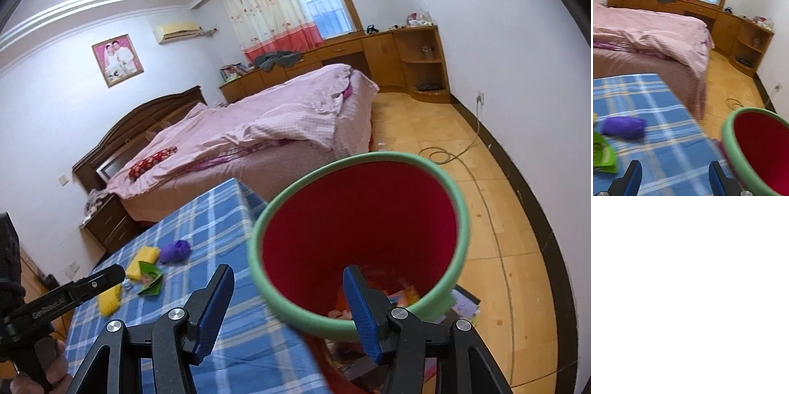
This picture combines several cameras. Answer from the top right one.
the purple wad at column 623, row 127 - width (m): 0.036
point-to-point distance the purple wad at column 623, row 127–the green wrapper at column 597, row 155 (m): 0.061
which farther the green wrapper at column 597, row 155 or the purple wad at column 623, row 127: purple wad
